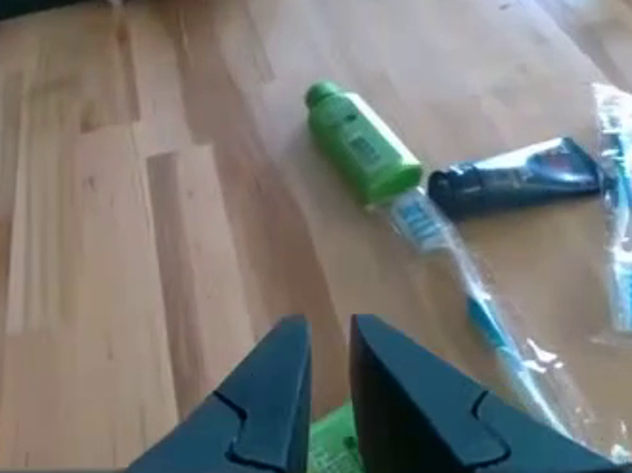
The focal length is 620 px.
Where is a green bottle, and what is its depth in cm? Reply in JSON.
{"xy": [362, 144], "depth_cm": 35.9}
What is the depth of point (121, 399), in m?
0.300
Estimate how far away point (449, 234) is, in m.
0.330
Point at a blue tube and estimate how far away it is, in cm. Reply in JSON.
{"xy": [519, 179], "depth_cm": 33.9}
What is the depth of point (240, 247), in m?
0.351
